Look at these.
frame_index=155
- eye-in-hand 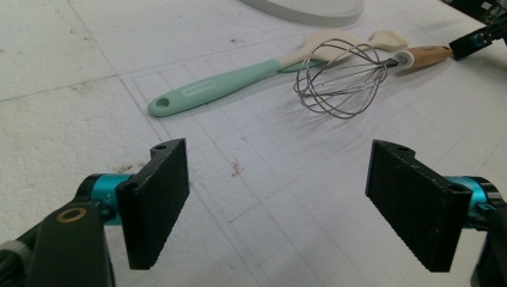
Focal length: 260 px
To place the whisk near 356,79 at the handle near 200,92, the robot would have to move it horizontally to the left in the image.
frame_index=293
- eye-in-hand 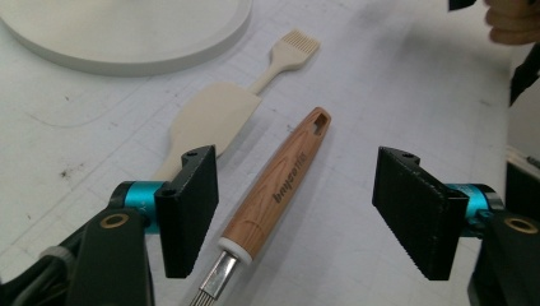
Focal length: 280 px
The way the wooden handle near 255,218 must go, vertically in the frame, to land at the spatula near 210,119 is up.
